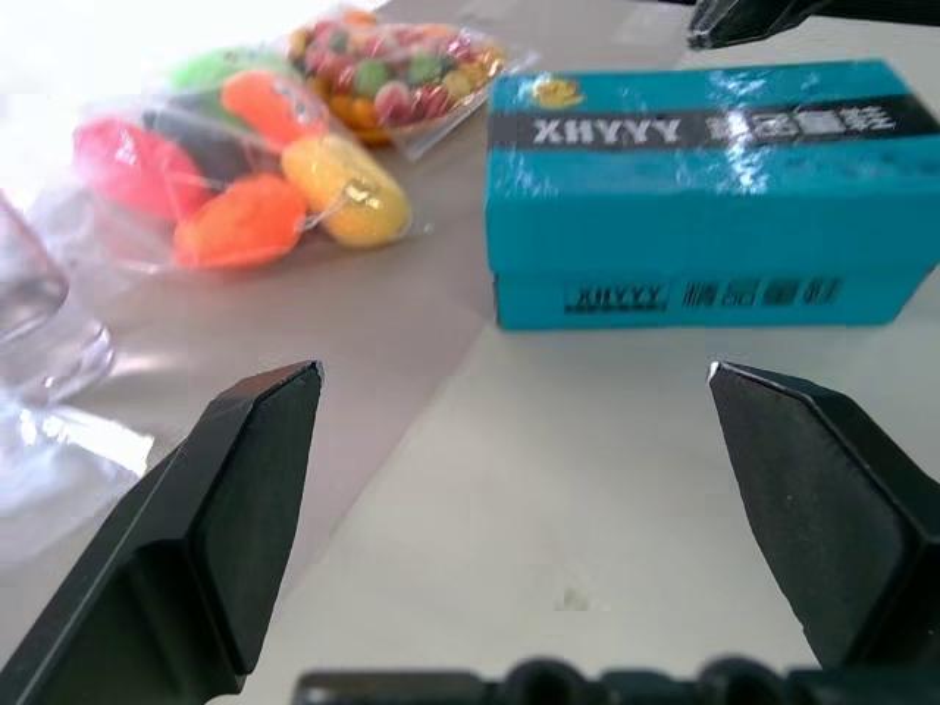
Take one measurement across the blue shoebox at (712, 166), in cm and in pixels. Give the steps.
True size ~ 13.7 cm
Endpoints: (711, 71), (715, 325)
Size in the image = sqrt((715 - 711)**2 + (325 - 71)**2) = 254 px
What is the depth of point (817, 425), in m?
0.073
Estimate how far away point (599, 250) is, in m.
0.267
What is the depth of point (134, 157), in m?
0.344
